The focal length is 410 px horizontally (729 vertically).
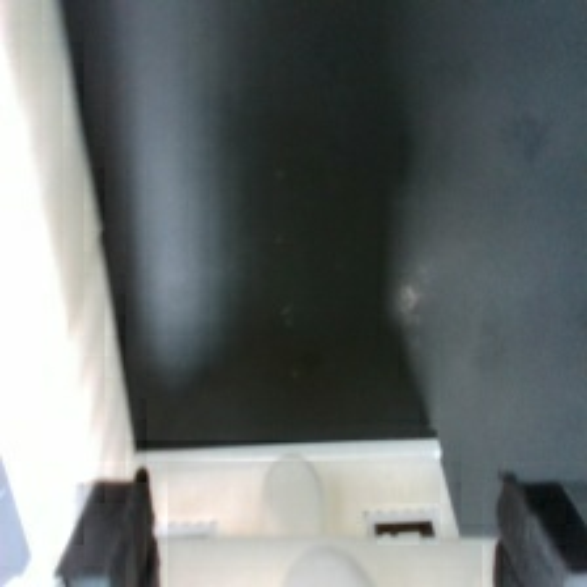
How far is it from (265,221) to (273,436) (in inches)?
2.10

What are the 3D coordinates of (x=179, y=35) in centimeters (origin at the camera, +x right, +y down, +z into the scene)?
(-3.1, -3.8, 10.9)

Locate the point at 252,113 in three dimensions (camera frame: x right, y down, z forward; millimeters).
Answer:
(-13, -28, 117)

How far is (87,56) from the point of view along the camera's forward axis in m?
0.110

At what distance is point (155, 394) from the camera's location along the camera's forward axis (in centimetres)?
15.1

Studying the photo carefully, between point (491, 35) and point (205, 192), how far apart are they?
0.277 ft

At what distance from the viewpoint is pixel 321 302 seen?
0.140 m

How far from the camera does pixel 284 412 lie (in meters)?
0.156

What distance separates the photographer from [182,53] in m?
0.111

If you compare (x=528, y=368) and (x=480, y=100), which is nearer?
(x=480, y=100)

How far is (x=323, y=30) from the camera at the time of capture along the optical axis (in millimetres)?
111

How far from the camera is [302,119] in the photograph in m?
0.118

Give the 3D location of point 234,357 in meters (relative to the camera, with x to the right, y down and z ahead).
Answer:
(-0.022, 0.014, 0.147)

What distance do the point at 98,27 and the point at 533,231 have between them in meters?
0.133

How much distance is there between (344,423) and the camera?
159 millimetres

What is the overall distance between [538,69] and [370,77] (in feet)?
0.157

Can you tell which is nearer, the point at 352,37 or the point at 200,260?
the point at 352,37

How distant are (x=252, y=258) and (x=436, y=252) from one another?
6.0cm

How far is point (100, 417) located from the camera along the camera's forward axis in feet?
0.377

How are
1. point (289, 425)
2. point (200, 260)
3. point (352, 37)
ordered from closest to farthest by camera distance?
point (352, 37) < point (200, 260) < point (289, 425)

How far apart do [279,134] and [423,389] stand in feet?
0.257

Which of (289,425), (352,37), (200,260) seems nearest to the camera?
(352,37)

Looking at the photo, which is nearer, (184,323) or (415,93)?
(415,93)
